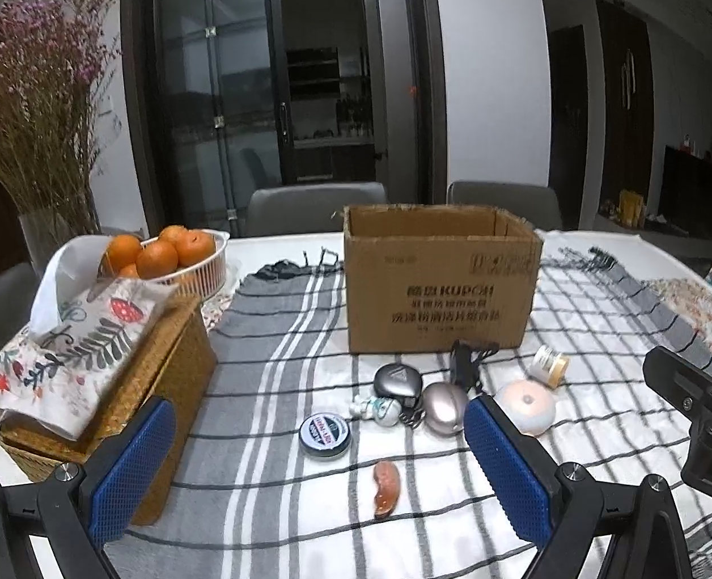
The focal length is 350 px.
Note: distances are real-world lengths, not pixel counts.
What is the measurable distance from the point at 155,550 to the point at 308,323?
0.358 meters

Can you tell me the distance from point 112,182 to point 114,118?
35.3cm

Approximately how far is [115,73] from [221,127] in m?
0.690

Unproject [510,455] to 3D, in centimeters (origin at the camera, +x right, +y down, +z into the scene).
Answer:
(4.3, 4.4, 7.9)

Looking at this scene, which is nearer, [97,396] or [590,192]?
[97,396]

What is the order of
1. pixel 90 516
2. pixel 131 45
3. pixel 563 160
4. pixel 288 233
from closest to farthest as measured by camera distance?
pixel 90 516 → pixel 288 233 → pixel 131 45 → pixel 563 160

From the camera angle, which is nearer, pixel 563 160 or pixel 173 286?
pixel 173 286

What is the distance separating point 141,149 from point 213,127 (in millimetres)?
396

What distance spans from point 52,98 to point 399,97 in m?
1.674

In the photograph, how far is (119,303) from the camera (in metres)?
0.275

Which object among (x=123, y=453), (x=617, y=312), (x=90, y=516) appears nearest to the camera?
(x=90, y=516)

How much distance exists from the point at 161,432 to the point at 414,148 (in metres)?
1.866

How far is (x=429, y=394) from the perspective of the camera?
33.2cm

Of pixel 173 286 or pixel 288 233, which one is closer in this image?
pixel 173 286

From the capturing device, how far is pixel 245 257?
733 millimetres

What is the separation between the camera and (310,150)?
3290 mm

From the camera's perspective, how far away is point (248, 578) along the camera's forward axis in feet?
0.601

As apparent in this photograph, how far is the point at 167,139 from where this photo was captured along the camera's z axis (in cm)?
151.5

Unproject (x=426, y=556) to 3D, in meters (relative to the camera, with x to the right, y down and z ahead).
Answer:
(0.060, 0.200, 0.204)

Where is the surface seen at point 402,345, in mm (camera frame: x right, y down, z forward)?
(56, 67, 416)

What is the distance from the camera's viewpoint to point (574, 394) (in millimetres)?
342

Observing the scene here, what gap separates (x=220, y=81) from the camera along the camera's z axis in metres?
1.403

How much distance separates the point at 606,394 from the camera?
33.3 cm
